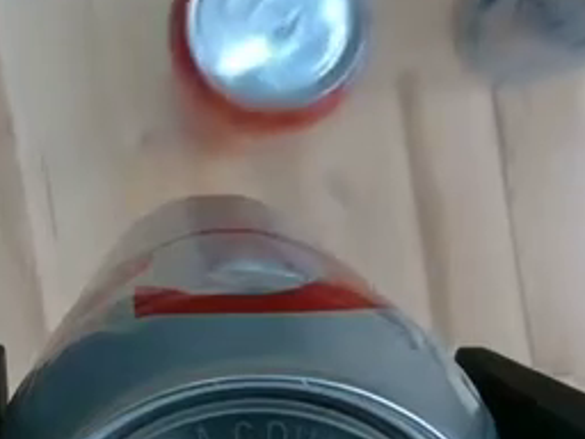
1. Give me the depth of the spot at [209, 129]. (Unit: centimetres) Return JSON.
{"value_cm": 34}
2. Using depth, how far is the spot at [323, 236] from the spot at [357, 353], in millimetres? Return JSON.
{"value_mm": 274}
